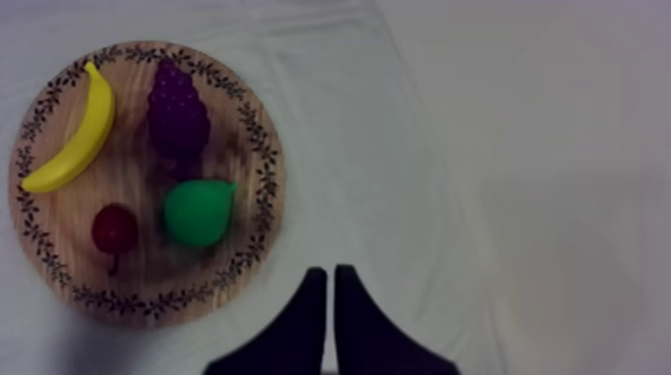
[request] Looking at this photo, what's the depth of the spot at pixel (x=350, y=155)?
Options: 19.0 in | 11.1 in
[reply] 19.0 in
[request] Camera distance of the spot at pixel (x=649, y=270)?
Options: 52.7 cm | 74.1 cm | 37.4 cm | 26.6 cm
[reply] 37.4 cm
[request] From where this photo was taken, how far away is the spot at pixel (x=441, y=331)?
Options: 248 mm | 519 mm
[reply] 519 mm
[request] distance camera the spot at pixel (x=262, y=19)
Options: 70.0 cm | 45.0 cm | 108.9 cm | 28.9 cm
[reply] 45.0 cm
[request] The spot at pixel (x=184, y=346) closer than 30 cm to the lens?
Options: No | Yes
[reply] No
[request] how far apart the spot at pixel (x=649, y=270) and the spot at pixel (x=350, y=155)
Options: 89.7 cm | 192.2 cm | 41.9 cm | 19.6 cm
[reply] 41.9 cm
